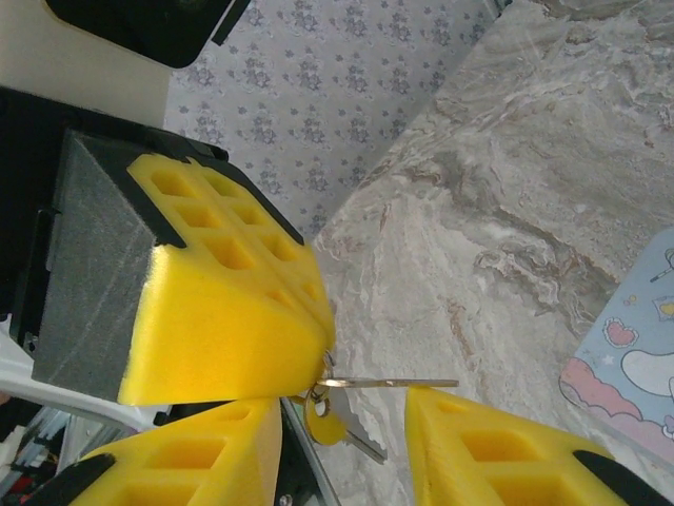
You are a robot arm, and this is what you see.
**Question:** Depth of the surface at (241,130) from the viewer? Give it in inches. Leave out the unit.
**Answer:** 25.9

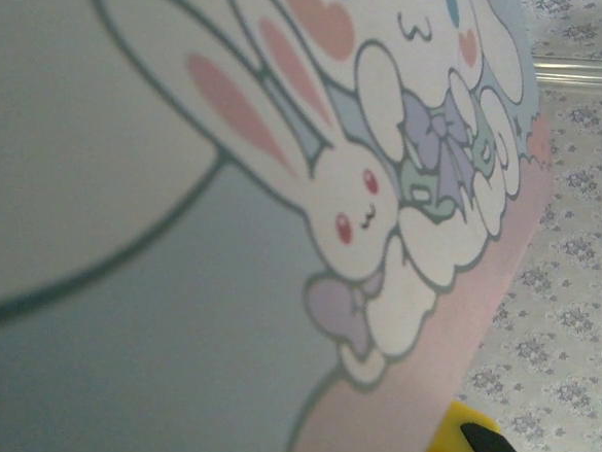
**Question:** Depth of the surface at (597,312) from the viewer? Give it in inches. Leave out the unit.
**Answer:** 24.9

